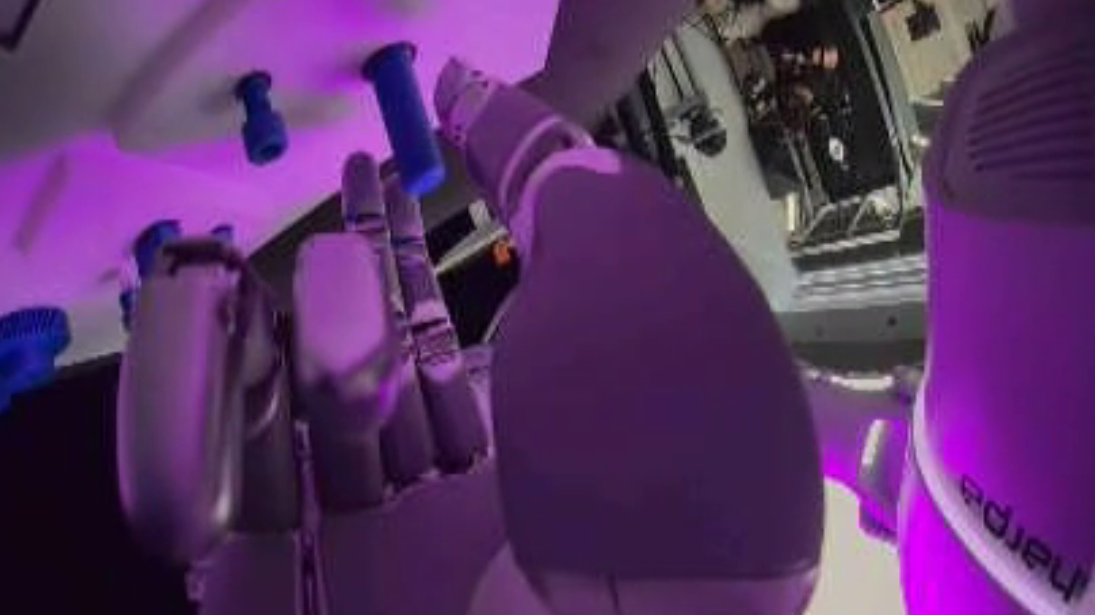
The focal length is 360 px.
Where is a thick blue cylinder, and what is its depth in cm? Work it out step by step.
Location: (416, 155)
Edge pixels: (385, 47), (423, 193)
Apparent size = √((423 − 385)² + (193 − 47)²) = 151 px
Real size ≈ 4.6 cm
Distance from the camera = focal length × real size ÷ apparent size = 360 × 4.6 ÷ 151 = 11.0 cm
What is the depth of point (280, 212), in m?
0.199
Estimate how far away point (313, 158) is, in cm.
16.5
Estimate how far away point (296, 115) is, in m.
0.125
